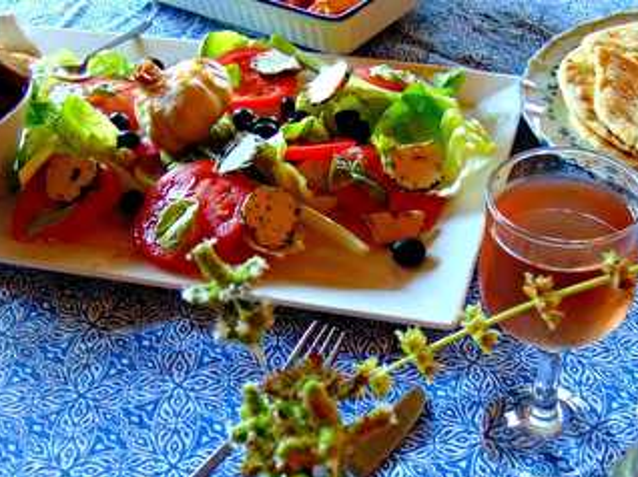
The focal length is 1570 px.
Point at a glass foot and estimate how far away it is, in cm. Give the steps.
Position in the image: (538, 437)
Opposite edges: (482, 421), (596, 455)
Apparent span = sqrt((596 - 482)^2 + (455 - 421)^2) = 119 px
True span ≈ 5.6 cm
Distance from the camera = focal length * true span / apparent span = 1570 * 5.6 / 119 = 73.9 cm
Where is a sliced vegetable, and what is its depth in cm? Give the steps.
Position in the image: (63, 213)
Opposite edges: (13, 223), (121, 191)
Apparent span = sqrt((121 - 13)^2 + (223 - 191)^2) = 113 px
True span ≈ 6.2 cm
Distance from the camera = focal length * true span / apparent span = 1570 * 6.2 / 113 = 86.1 cm
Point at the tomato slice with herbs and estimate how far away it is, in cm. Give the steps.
Position in the image: (193, 217)
Opposite edges: (139, 247), (253, 183)
Apparent span = sqrt((253 - 139)^2 + (247 - 183)^2) = 131 px
True span ≈ 7.0 cm
Distance from the camera = focal length * true span / apparent span = 1570 * 7.0 / 131 = 83.9 cm
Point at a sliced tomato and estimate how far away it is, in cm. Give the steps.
Position in the image: (155, 209)
Opposite edges: (159, 265), (187, 165)
Apparent span = sqrt((187 - 159)^2 + (265 - 165)^2) = 104 px
True span ≈ 5.6 cm
Distance from the camera = focal length * true span / apparent span = 1570 * 5.6 / 104 = 84.5 cm
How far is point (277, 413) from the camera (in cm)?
54.8
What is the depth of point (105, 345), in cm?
80.1
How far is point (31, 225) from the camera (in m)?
0.859
